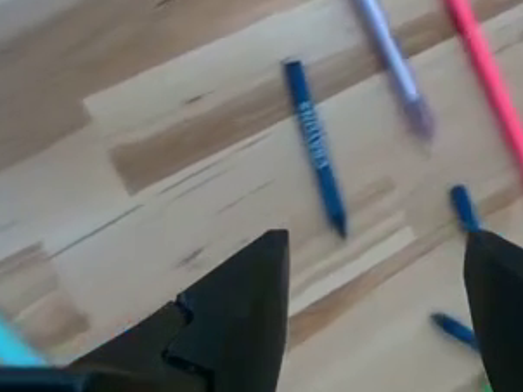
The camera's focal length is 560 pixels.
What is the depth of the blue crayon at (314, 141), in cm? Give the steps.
Actual size: about 9.0 cm
Edges: (291, 61), (343, 238)
Size in the image = sqrt((343 - 291)^2 + (238 - 61)^2) = 184 px
Distance from the camera = focal length * actual size / size in the image = 560 * 9.0 / 184 = 27.4 cm
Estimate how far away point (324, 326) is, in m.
0.285
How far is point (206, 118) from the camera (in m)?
0.248
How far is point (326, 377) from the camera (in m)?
0.289
